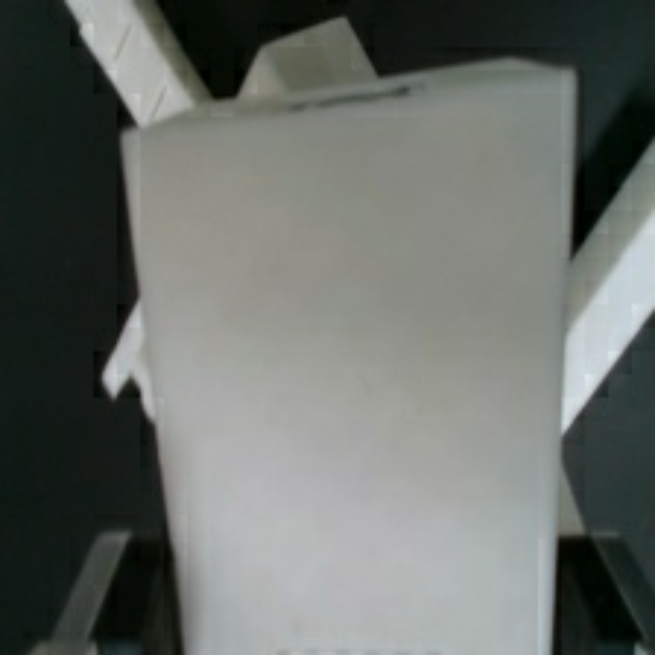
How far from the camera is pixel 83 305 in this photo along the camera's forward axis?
0.811 ft

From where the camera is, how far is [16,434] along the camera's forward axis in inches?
10.38

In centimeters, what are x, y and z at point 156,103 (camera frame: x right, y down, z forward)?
(-7.7, -5.4, 20.3)

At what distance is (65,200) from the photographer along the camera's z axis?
0.238m

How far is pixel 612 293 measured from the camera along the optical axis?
0.202 meters

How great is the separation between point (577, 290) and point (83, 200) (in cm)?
24.3

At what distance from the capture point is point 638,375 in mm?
238

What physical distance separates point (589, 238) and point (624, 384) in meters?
0.054

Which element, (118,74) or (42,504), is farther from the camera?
(42,504)

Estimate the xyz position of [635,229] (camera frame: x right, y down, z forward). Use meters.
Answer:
(0.129, -0.022, 0.197)

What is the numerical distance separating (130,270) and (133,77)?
6.4 centimetres

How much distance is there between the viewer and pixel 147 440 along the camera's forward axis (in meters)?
0.260

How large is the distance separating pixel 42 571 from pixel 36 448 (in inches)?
1.84

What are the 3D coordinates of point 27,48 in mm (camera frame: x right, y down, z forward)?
(-150, -76, 227)

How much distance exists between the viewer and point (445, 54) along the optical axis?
218mm

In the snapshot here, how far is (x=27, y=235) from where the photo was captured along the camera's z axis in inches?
9.54

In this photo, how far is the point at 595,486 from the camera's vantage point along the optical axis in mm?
250

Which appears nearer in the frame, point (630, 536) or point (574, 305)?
point (574, 305)

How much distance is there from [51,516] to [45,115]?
0.130 meters

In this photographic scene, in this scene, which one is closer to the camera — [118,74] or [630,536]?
[118,74]

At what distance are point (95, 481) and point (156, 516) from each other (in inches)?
1.42
